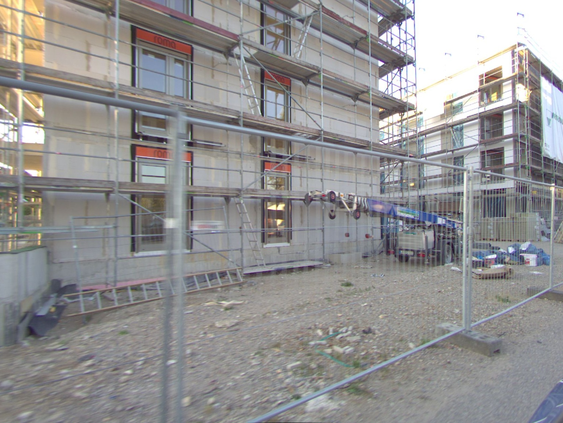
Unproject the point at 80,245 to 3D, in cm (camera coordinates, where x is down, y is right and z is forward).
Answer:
(73, -454, 802)

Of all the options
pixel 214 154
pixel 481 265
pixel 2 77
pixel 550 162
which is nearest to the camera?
pixel 2 77

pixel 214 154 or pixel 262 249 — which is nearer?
pixel 214 154

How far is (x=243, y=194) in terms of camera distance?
931cm

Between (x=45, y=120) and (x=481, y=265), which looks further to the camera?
(x=481, y=265)

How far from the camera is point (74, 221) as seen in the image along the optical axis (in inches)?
314

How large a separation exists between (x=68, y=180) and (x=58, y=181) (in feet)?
0.51

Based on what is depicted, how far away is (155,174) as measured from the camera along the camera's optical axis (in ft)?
30.0

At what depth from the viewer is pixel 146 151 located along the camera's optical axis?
8900 mm

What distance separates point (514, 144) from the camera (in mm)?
24421

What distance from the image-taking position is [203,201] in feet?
32.6

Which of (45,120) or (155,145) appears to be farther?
(155,145)

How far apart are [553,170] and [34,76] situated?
34.9 meters

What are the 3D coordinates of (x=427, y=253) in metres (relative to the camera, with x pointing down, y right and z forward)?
(1.24, 4.48, 10.58)

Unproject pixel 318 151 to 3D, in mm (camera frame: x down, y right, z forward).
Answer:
(-2139, 1365, 12772)

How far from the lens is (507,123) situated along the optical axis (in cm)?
2489

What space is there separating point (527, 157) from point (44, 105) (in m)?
31.3

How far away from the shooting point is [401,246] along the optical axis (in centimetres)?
1142

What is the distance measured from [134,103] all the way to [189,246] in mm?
8251

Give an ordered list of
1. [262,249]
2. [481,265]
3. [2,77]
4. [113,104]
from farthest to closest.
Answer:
[262,249] → [481,265] → [113,104] → [2,77]

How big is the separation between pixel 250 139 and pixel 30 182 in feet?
19.5

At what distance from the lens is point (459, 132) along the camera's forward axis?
29201 millimetres

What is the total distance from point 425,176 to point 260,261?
83.0 feet
